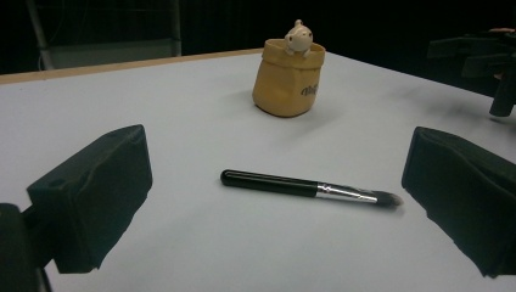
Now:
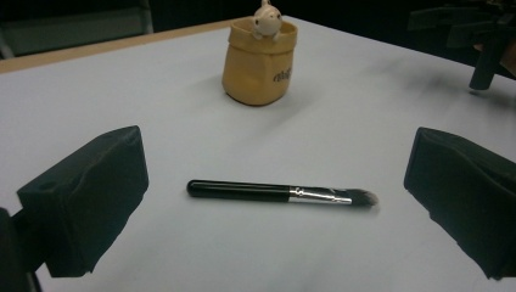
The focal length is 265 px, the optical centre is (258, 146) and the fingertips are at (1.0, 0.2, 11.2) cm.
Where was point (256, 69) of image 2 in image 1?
[286, 82]
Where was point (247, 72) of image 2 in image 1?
[277, 84]
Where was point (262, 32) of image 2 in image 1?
[294, 48]
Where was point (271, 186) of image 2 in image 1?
[300, 181]
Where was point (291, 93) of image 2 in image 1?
[316, 109]
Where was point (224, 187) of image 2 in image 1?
[255, 178]
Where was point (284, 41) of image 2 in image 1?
[312, 59]
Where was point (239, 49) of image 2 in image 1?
[271, 63]
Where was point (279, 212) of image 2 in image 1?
[306, 206]
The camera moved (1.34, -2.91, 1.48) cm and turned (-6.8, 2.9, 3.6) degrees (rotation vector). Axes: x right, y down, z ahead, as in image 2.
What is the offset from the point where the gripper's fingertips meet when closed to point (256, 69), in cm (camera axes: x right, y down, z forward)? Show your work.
Match in image 1: (286, 82)
Lens distortion: small
Corrected for the turn = (286, 82) rotated by (6.8, -2.9, -3.6) degrees = (268, 47)
Disparity in y = 47 − 69 = -22 px
Pixels from centre = 47 − 146 = -99 px
Depth = (focal length × move down − pixels from centre × move ahead) ÷ disparity = (265 × (-2.91) − (-99) × 1.48) ÷ (-22) = (-771.15 − (-146.52)) ÷ (-22) = -624.63 ÷ (-22) = 28.4 cm
Right of the camera = (x − centre x) × depth ÷ focal length = (256 − 258) × 28.4 ÷ 265 = -0.2 cm
Down from the camera = (y − centre y) × depth ÷ focal length = (69 − 146) × 28.4 ÷ 265 = -8.3 cm
Offset = (right, down, depth) − fingertips = (-0.2, -8.3, 28.4) − (1.0, 0.2, 11.2) = (-1.2, -8.5, 17.2) cm
Between the fingers? no
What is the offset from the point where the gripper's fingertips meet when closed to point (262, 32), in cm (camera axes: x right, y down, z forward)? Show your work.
Match in image 1: (294, 48)
Lens distortion: small
Corrected for the turn = (294, 48) rotated by (6.8, -2.9, -3.6) degrees = (274, 9)
Disparity in y = 9 − 32 = -23 px
Pixels from centre = 9 − 146 = -137 px
Depth = (focal length × move down − pixels from centre × move ahead) ÷ disparity = (265 × (-2.91) − (-137) × 1.48) ÷ (-23) = (-771.15 − (-202.76)) ÷ (-23) = -568.39 ÷ (-23) = 24.7 cm
Right of the camera = (x − centre x) × depth ÷ focal length = (262 − 258) × 24.7 ÷ 265 = 0.4 cm
Down from the camera = (y − centre y) × depth ÷ focal length = (32 − 146) × 24.7 ÷ 265 = -10.6 cm
Offset = (right, down, depth) − fingertips = (0.4, -10.6, 24.7) − (1.0, 0.2, 11.2) = (-0.6, -10.8, 13.5) cm
Between the fingers? no
